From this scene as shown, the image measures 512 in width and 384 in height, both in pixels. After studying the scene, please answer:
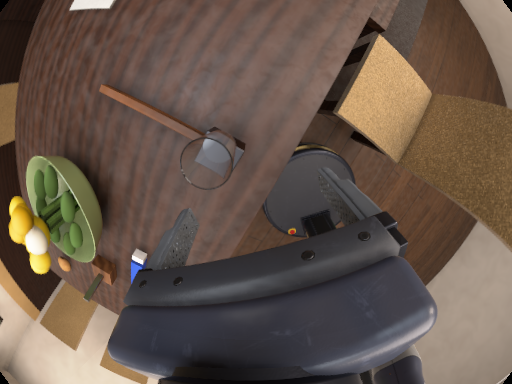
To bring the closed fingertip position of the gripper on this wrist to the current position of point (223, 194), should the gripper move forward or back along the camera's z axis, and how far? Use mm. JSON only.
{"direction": "forward", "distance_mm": 303}

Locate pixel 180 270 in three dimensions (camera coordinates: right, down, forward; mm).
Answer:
(-32, 33, 70)

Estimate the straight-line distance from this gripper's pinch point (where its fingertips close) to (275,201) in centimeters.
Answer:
90.0

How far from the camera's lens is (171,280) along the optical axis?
65 mm

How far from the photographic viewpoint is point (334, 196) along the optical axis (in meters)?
0.112

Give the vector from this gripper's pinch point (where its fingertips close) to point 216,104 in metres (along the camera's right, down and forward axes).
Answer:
(-0.082, -0.192, 0.209)

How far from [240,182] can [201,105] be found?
200 millimetres

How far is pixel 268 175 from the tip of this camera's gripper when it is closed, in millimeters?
289

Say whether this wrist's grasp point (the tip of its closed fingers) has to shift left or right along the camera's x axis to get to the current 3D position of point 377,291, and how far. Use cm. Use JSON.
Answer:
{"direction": "right", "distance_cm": 3.3}

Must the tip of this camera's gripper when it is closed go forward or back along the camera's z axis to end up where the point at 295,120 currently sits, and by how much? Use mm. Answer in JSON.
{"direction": "forward", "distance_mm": 228}

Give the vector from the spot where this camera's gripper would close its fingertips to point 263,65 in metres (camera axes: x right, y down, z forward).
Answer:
(0.017, -0.268, 0.174)

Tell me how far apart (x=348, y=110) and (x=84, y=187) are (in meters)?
0.912

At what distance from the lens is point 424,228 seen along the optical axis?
155.2cm

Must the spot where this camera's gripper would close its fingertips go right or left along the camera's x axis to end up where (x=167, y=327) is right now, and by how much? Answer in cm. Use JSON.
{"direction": "left", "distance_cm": 2.7}

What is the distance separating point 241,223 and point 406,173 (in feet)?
5.079

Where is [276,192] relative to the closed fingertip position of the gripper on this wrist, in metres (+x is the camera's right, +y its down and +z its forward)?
(0.113, -0.003, 0.867)

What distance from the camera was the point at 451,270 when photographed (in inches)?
73.61

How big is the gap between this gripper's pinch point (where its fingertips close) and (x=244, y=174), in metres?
0.287

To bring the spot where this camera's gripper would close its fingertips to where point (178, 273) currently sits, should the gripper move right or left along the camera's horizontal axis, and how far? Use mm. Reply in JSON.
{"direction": "left", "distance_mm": 30}

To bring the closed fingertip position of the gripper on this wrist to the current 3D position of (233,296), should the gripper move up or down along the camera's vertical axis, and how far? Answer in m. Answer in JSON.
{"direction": "down", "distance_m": 0.027}
